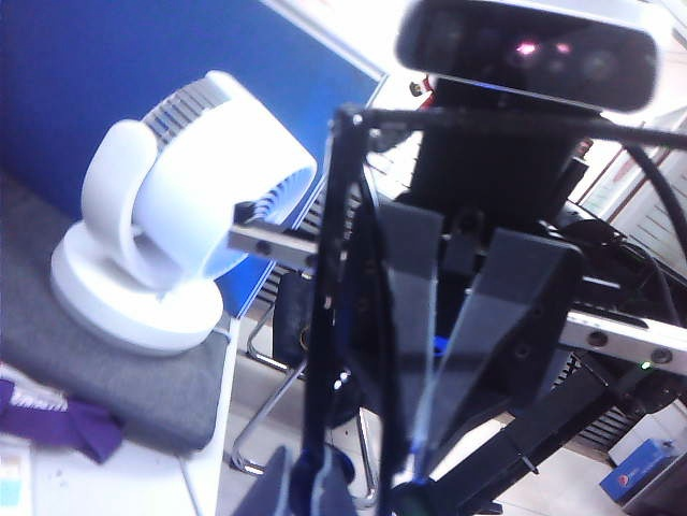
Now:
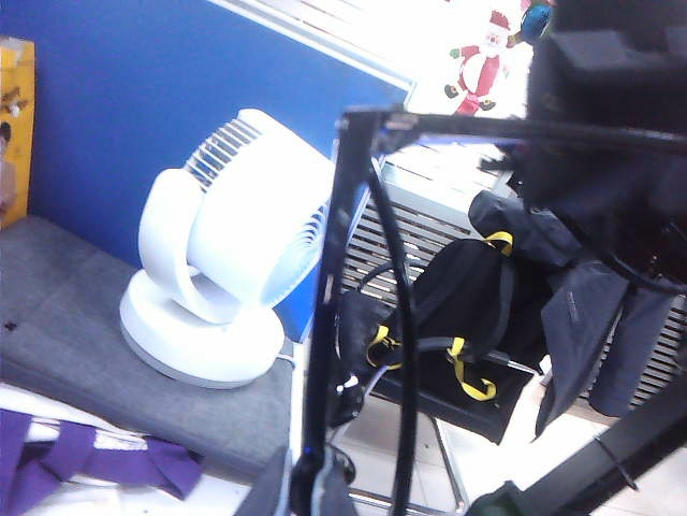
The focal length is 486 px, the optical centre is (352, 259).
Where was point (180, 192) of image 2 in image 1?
[136, 145]
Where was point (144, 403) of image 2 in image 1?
[69, 362]
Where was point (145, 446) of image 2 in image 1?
[65, 407]
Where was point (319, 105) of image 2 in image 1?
[289, 81]
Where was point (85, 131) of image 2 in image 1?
[34, 67]
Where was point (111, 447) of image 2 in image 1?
[28, 405]
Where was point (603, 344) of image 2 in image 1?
hidden
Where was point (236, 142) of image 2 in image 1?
[200, 104]
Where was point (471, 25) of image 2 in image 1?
hidden
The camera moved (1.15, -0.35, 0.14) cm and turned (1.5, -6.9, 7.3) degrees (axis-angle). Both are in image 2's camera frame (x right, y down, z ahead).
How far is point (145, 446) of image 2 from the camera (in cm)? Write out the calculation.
In image 1: (65, 407)
Lens distortion: small
Corrected for the turn = (65, 407) rotated by (-1.5, 6.9, -7.3) degrees = (157, 442)
Shift in x = 157 - 145 = 12 px
Pixels from centre = 157 - 352 = -195 px
Depth = (focal length * move right - pixels from centre * move ahead) / shift = (486 * 1.15 - (-195) * 0.14) / 12 = (558.9 - (-27.3)) / 12 = 586.2 / 12 = 48.9 cm
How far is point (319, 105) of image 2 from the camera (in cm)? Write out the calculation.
In image 1: (289, 81)
Lens distortion: small
Corrected for the turn = (289, 81) rotated by (-1.5, 6.9, -7.3) degrees = (327, 103)
Shift in x = 327 - 319 = 8 px, too small to triangulate
Depth ≈ 67.6 cm
